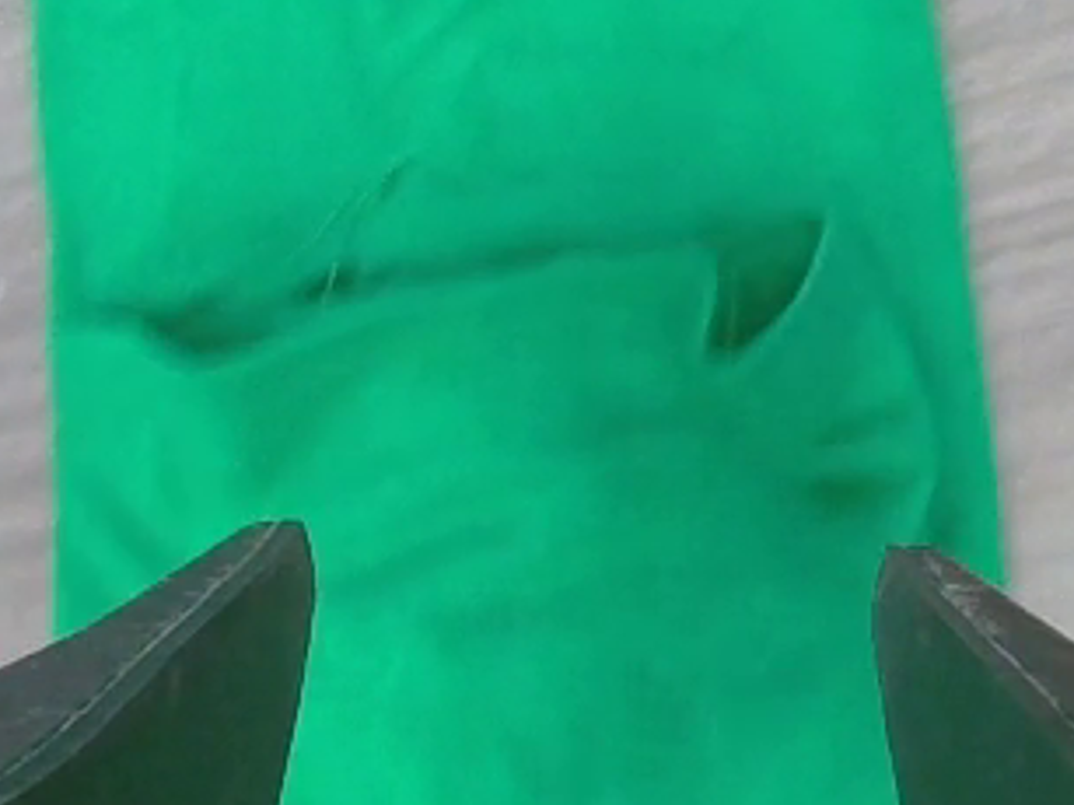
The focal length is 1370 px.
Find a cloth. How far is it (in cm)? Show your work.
Position in the image: (509, 208)
Opposite edges: (58, 424), (976, 369)
Apparent size = sqrt((976 - 58)^2 + (424 - 369)^2) = 920 px
True size ≈ 20.5 cm
Distance from the camera = focal length * true size / apparent size = 1370 * 20.5 / 920 = 30.5 cm
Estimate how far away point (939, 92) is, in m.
0.270
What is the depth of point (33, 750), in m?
0.086
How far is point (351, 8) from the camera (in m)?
0.301
